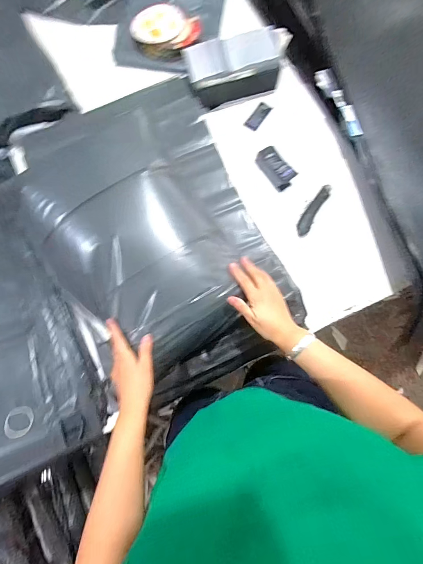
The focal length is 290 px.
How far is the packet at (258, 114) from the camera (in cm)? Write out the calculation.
Edges: (267, 104), (248, 128)
Actual size across the view: about 7.8 cm
Size in the image = sqrt((267 - 248)^2 + (128 - 104)^2) = 31 px
Distance from the camera = focal length * actual size / size in the image = 290 * 7.8 / 31 = 73.0 cm
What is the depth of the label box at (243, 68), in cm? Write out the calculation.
Edges: (186, 69), (291, 37)
Actual size across the view: about 26.7 cm
Size in the image = sqrt((291 - 186)^2 + (69 - 37)^2) = 110 px
Distance from the camera = focal length * actual size / size in the image = 290 * 26.7 / 110 = 70.4 cm
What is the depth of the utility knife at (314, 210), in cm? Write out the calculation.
Edges: (328, 184), (298, 235)
Actual size across the view: about 13.7 cm
Size in the image = sqrt((328 - 298)^2 + (235 - 184)^2) = 59 px
Distance from the camera = focal length * actual size / size in the image = 290 * 13.7 / 59 = 67.3 cm
